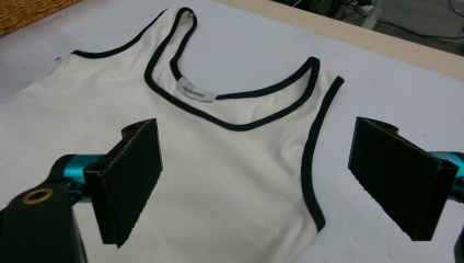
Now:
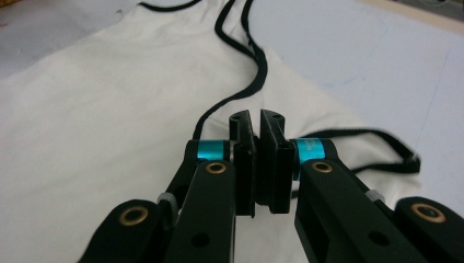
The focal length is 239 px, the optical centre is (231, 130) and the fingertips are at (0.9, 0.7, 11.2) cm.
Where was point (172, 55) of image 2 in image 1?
[97, 106]
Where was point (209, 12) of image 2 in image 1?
[142, 54]
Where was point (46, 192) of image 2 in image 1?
out of view
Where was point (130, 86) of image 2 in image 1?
[51, 144]
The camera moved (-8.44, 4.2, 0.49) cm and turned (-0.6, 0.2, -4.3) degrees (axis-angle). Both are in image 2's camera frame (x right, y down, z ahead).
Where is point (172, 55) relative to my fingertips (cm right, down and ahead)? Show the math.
Same point in image 1: (97, 106)
Lens distortion: small
Without the rotation = (97, 106) rotated by (0.6, -0.2, 4.3) degrees = (98, 93)
Parallax in x = 98 − 172 = -74 px
Pixels from centre = 98 − 231 = -133 px
Depth = (focal length × move right − pixels from centre × move ahead) / parallax = (239 × (-8.44) − (-133) × 0.49) / (-74) = (-2017.16 − (-65.17)) / (-74) = -1951.99 / (-74) = 26.4 cm
Right of the camera = (x − centre x) × depth / focal length = (172 − 231) × 26.4 / 239 = -6.5 cm
Down from the camera = (y − centre y) × depth / focal length = (55 − 130) × 26.4 / 239 = -8.3 cm
Offset = (right, down, depth) − fingertips = (-6.5, -8.3, 26.4) − (0.9, 0.7, 11.2) = (-7.4, -9.0, 15.2) cm
Between the fingers? no
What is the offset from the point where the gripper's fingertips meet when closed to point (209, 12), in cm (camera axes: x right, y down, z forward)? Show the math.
Same point in image 1: (142, 54)
Lens distortion: small
Without the rotation = (142, 54) rotated by (0.6, -0.2, 4.3) degrees = (147, 45)
Parallax in x = 147 − 209 = -62 px
Pixels from centre = 147 − 231 = -84 px
Depth = (focal length × move right − pixels from centre × move ahead) / parallax = (239 × (-8.44) − (-84) × 0.49) / (-62) = (-2017.16 − (-41.16)) / (-62) = -1976 / (-62) = 31.9 cm
Right of the camera ≈ -3.0 cm
Down from the camera ≈ -15.9 cm
Offset = (right, down, depth) − fingertips = (-3.0, -15.9, 31.9) − (0.9, 0.7, 11.2) = (-3.9, -16.6, 20.7) cm
Between the fingers? no
